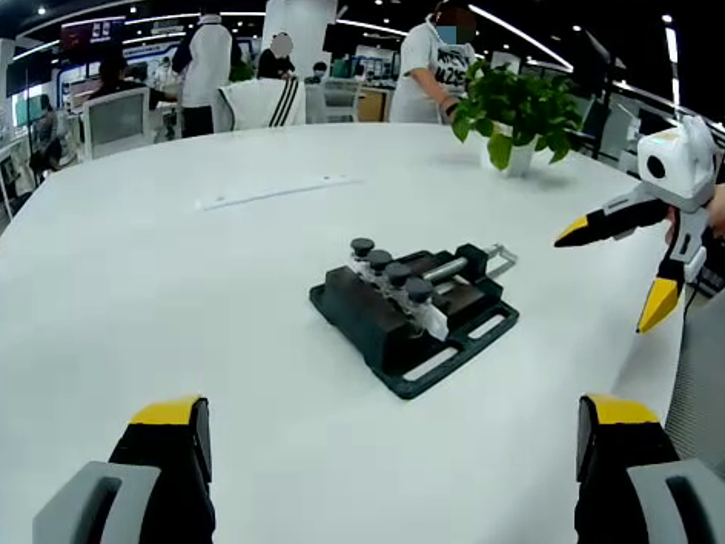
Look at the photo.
distance from pixel (363, 527) to pixel (384, 280) (inches)? A rough figure will do.
7
distance from the vise at (415, 311) to pixel (585, 434) (inches)? A rough figure will do.
6
distance from the white table at (163, 305) to the dark round stopper at (363, 248) (inches)? A rough figure will do.
8
distance from pixel (539, 60) to the leafy plant at (515, 106) (inches)? A rough figure will do.
203
distance from pixel (616, 263) to pixel (369, 311) (inches)? A rough figure will do.
18
Is the vise at (415, 311) more in the foreground than the white table at (163, 305)?
Yes
Estimate how far from the lens pixel (369, 311) is. Measure in inches. A rough figure will do.
9
What's the depth to the leafy plant at (515, 106) (inches)? A rough figure will do.
24
